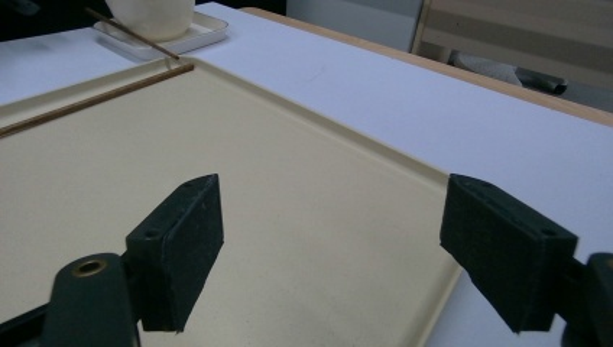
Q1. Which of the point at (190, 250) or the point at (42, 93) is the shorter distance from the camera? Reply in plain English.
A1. The point at (190, 250), I think.

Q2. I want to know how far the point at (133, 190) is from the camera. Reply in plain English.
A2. That's 228 millimeters.

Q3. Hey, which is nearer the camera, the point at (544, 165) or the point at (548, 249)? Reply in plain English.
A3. The point at (548, 249) is closest.

